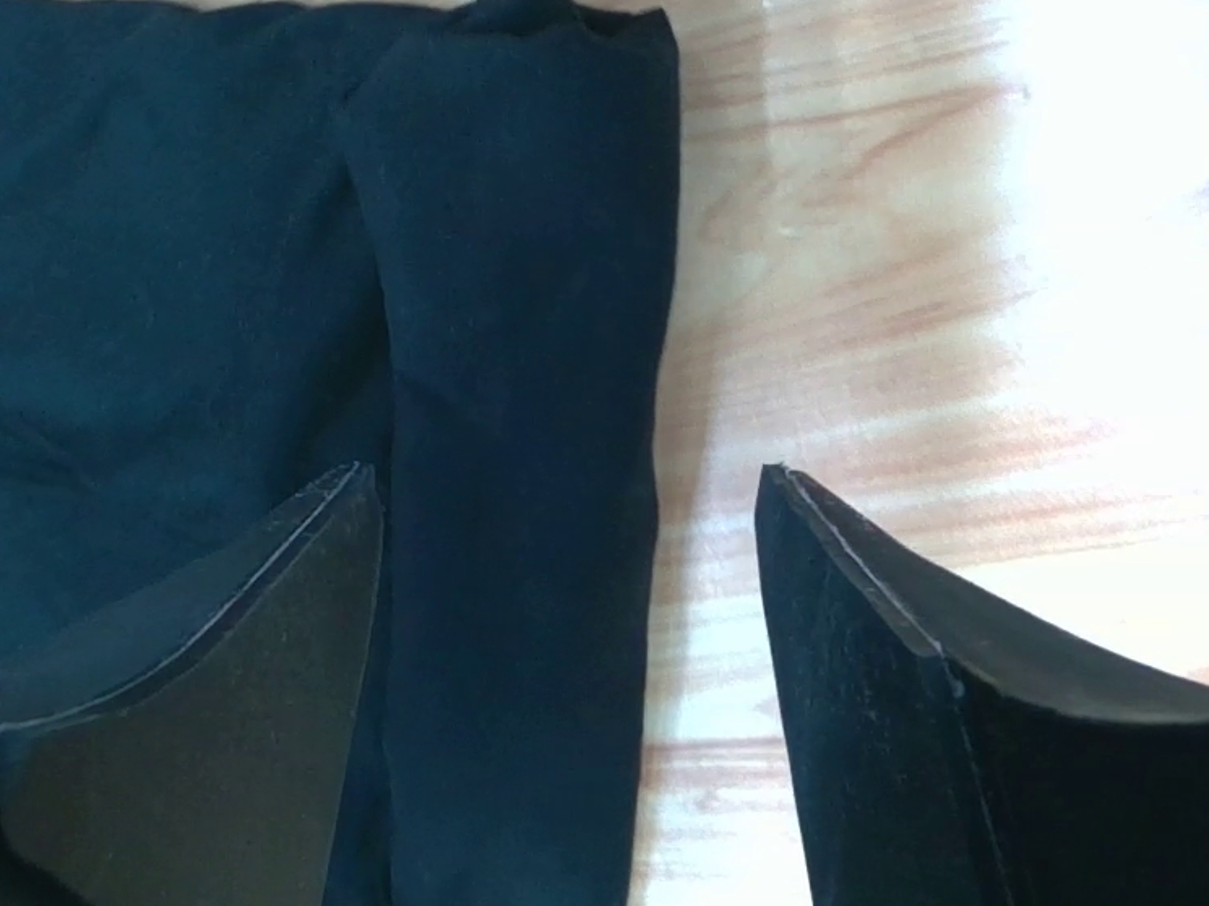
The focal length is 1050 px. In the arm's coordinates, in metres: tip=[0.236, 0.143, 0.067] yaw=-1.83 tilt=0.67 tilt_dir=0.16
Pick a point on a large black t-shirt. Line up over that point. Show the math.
Large black t-shirt: at (21, 267)
Going straight down, the gripper lands at: (634, 412)
Offset right in the image ≈ -0.137 m
Offset up in the image ≈ 0.020 m
Image right, in the arm's axes = (cos(yaw), sin(yaw)) = (cos(-1.83), sin(-1.83)) = (-0.256, -0.967)
Image up, in the arm's axes = (-sin(yaw), cos(yaw)) = (0.967, -0.256)
Move = offset right * image right + offset up * image up = -0.137 * (-0.256, -0.967) + 0.020 * (0.967, -0.256) = (0.054, 0.127) m
Goal = tip + move = (0.236, 0.143) + (0.054, 0.127) = (0.290, 0.270) m
Length of the move = sqrt(0.054^2 + 0.127^2) = 0.138 m
Lined up before the move (within 0.02 m)? 0.138 >= 0.02, so no
